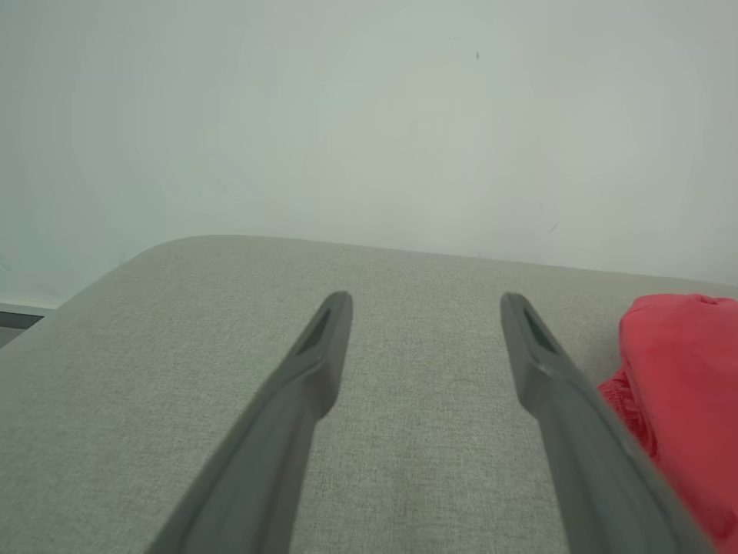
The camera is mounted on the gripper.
> Along the viewing direction, how far away is pixel column 725, row 206? [centimeters]
58.1
> What is the distance between pixel column 725, row 206 and pixel column 125, row 37, measured point to point? [centimeters]
101.3
> Which has more distance from the camera: pixel column 81, row 382 or pixel column 34, row 449?
pixel column 81, row 382
